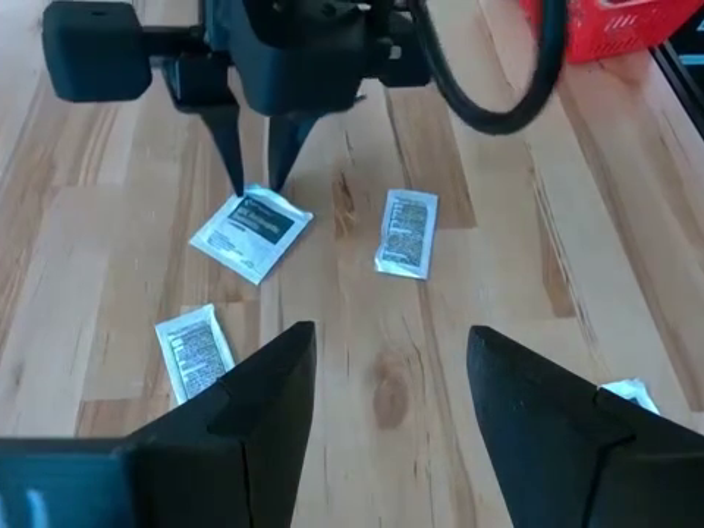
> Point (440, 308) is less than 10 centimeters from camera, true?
No
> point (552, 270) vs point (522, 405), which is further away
Point (552, 270) is the more distant one.
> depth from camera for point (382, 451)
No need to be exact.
Close to 22 centimeters.
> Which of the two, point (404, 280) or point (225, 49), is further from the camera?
Point (404, 280) is further.
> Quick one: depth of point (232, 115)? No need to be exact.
Around 24 centimeters.
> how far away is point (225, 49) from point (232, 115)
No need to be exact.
I'd say 3 centimeters.
